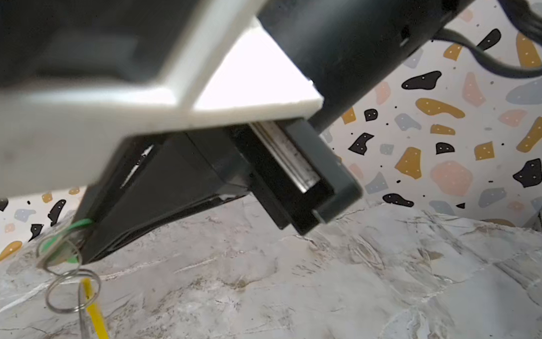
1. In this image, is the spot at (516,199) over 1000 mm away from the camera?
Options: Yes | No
No
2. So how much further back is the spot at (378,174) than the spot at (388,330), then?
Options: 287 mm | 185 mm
287 mm
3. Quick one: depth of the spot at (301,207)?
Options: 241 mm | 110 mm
110 mm
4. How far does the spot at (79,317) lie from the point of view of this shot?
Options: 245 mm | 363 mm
363 mm
